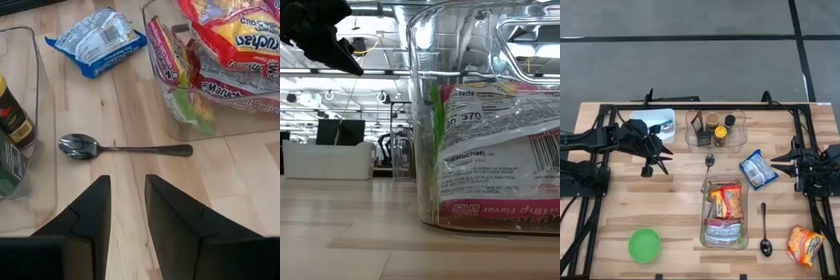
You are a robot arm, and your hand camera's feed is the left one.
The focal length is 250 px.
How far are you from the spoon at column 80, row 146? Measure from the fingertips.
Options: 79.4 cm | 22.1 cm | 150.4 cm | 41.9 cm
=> 22.1 cm
